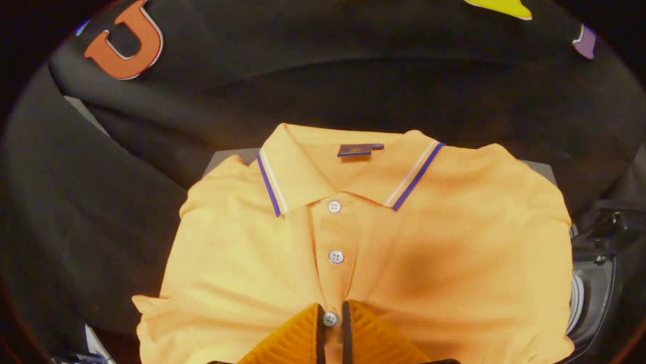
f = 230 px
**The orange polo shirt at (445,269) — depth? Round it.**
5 inches

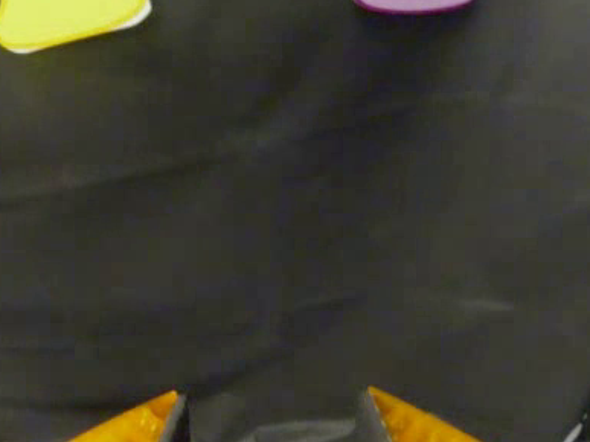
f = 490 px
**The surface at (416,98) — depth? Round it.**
18 inches

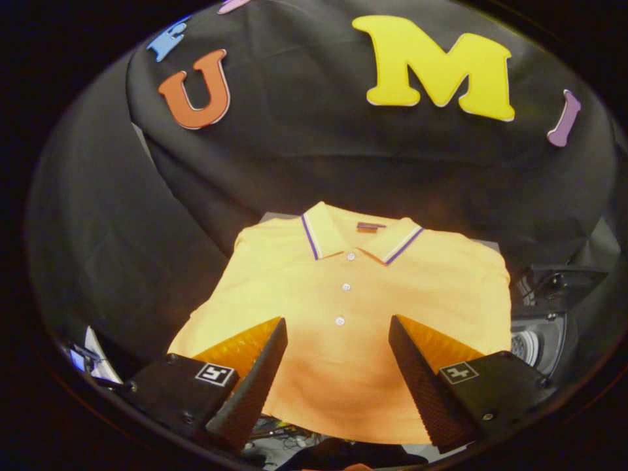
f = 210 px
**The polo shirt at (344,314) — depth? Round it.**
7 inches

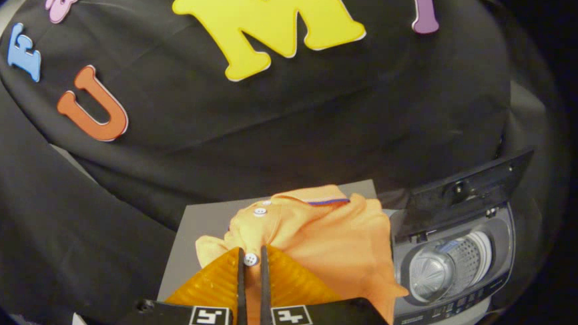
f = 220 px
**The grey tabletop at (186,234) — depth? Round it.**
14 inches

